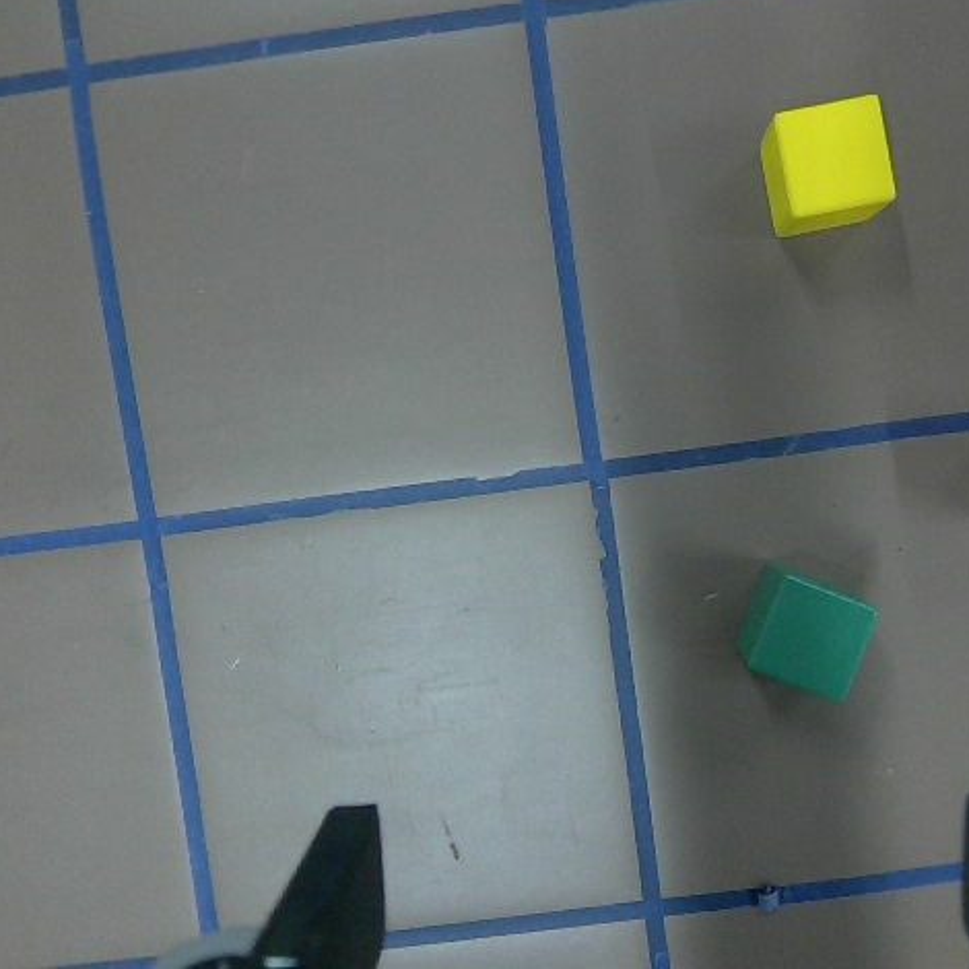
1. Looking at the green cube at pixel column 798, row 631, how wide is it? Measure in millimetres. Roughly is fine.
56 millimeters
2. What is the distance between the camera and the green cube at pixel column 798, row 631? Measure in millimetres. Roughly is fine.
452 millimeters
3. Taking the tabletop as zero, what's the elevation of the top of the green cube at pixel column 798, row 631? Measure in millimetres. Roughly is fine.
53 millimeters
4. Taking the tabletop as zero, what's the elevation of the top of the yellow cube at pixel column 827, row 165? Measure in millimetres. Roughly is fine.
49 millimeters
